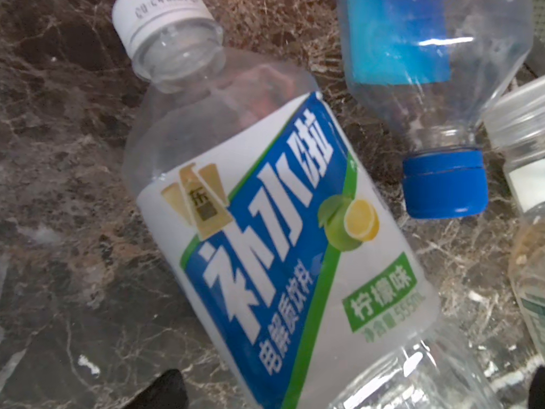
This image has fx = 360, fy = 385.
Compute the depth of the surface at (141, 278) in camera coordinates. approx. 0.162 metres
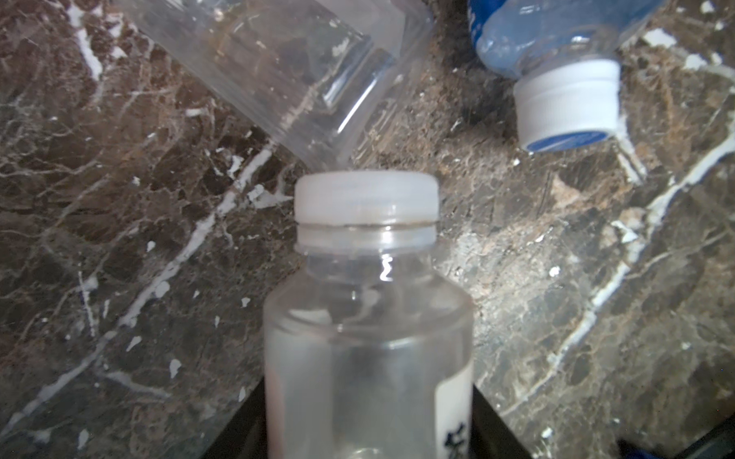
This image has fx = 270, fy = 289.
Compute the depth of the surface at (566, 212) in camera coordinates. approx. 0.136 metres
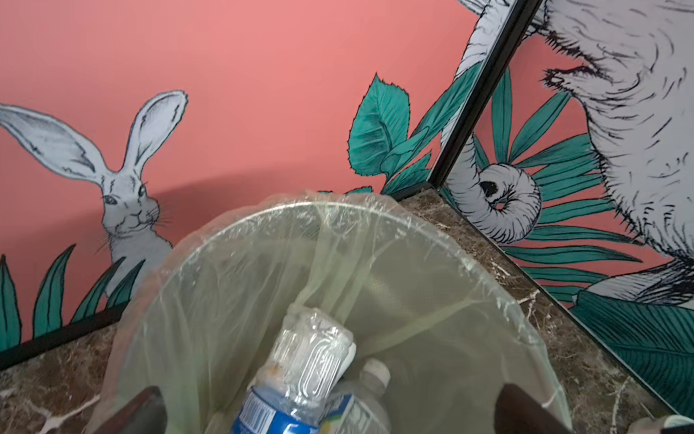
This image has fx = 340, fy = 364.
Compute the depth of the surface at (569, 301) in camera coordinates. approx. 0.719 metres
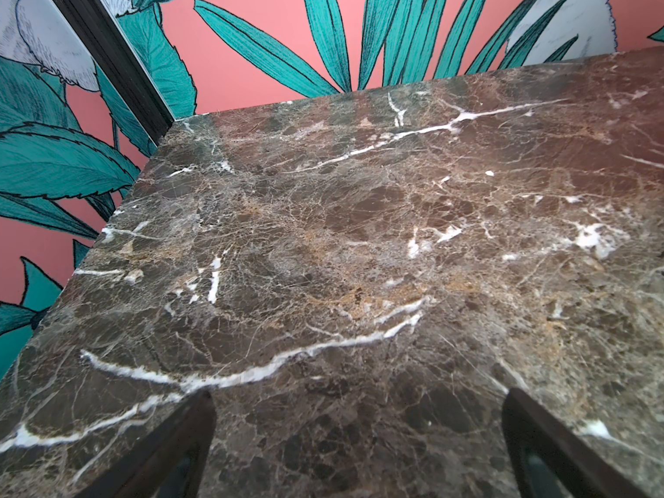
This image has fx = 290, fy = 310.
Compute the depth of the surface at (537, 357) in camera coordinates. approx. 0.151 metres
